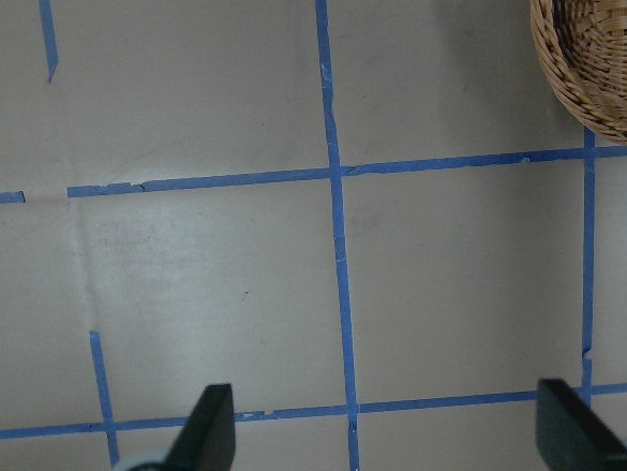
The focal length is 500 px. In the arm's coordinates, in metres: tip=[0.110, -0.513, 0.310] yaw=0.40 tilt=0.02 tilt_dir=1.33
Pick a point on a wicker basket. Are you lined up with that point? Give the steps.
Wicker basket: at (608, 14)
Going straight down, the gripper lands at: (355, 242)
Error right in the picture: about 0.222 m
Error up in the picture: about 0.197 m
Picture right, in the arm's axes = (cos(yaw), sin(yaw)) = (cos(0.40), sin(0.40)) = (0.921, 0.389)
Picture up, in the arm's axes = (-sin(yaw), cos(yaw)) = (-0.389, 0.921)
Move = error right * picture right + error up * picture up = 0.222 * (0.921, 0.389) + 0.197 * (-0.389, 0.921) = (0.128, 0.268) m
Goal = tip + move = (0.110, -0.513) + (0.128, 0.268) = (0.238, -0.245) m
Distance to move = sqrt(0.128^2 + 0.268^2) = 0.297 m
Lined up (within 0.02 m)? 0.297 >= 0.02, so no
